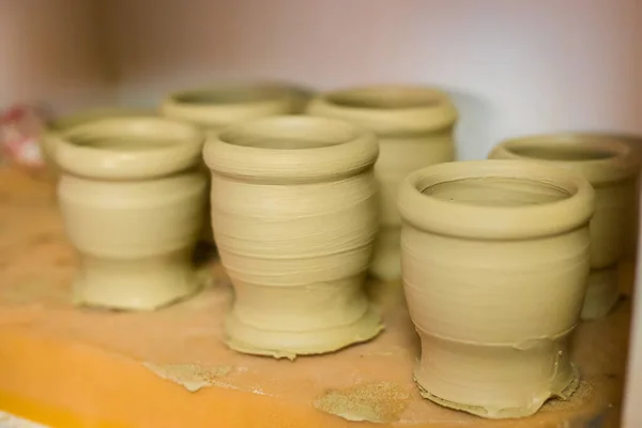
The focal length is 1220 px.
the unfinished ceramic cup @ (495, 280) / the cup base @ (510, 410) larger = unfinished ceramic cup
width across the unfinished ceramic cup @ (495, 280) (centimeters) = 7.5
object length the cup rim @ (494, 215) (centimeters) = 7.8
